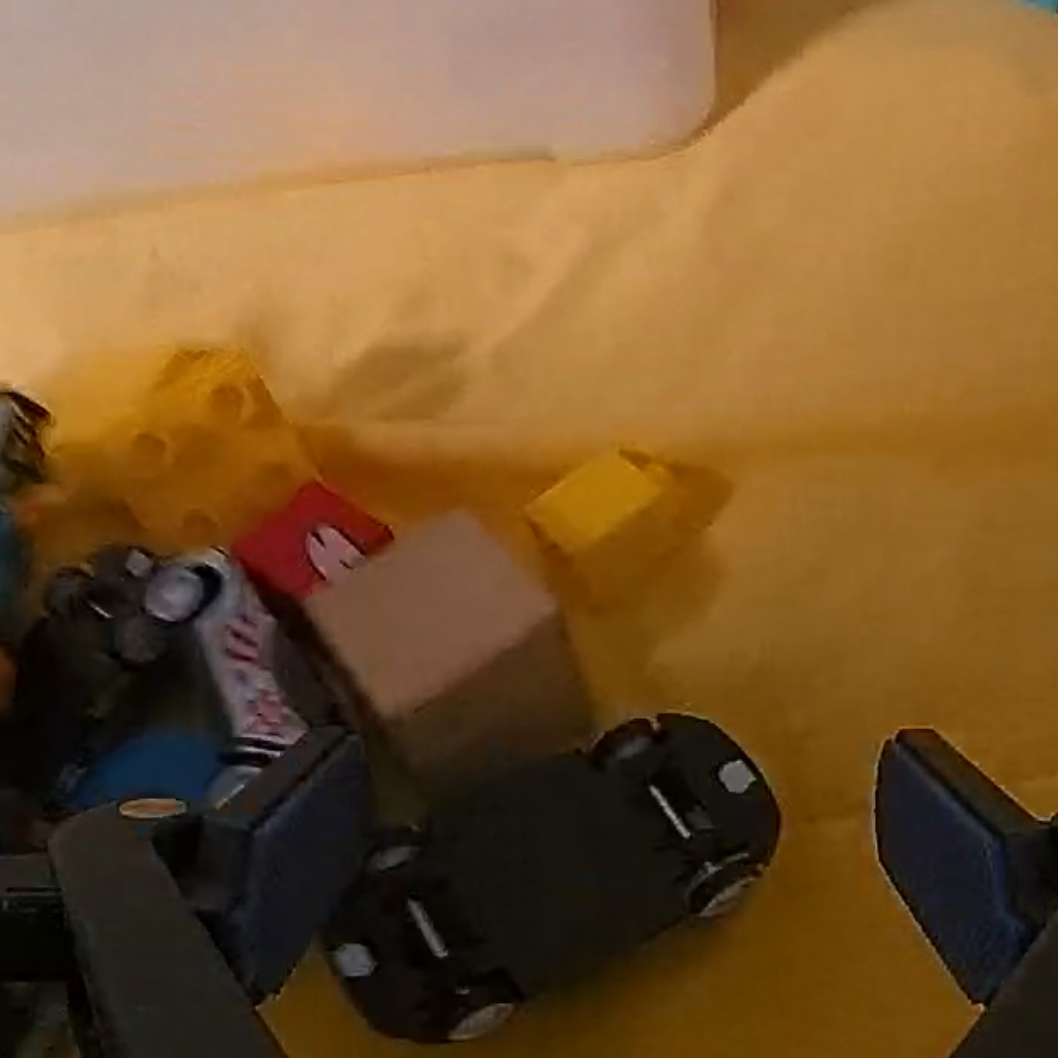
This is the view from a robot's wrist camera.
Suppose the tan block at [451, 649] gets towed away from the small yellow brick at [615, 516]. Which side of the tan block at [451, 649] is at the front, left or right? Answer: left
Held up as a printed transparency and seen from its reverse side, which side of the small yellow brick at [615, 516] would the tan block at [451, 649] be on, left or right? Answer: right
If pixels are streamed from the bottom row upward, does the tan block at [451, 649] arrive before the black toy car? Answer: no
